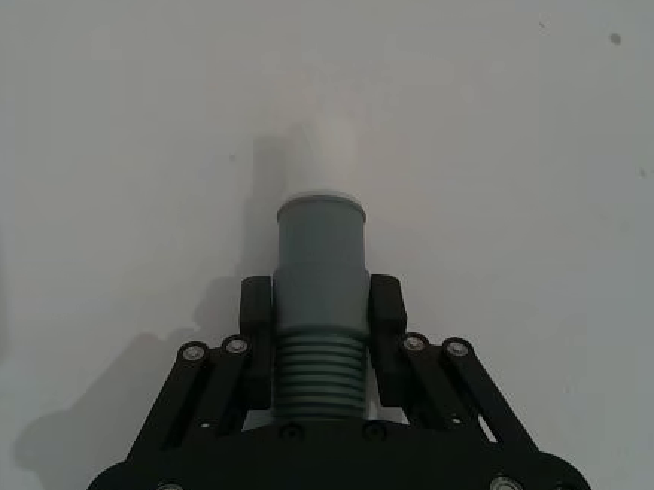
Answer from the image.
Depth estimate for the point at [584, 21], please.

Approximately 9.0 in

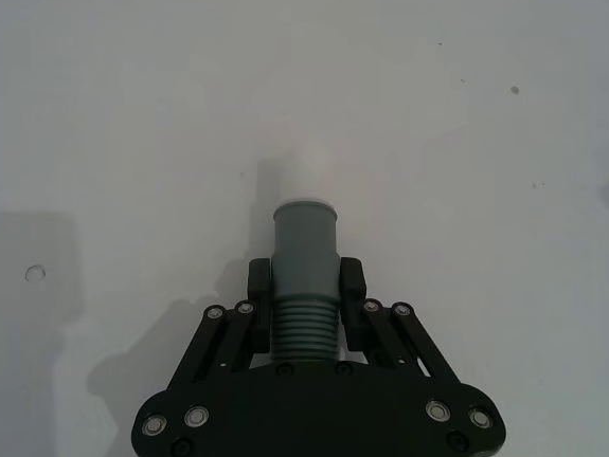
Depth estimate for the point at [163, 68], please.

Approximately 6.9 in

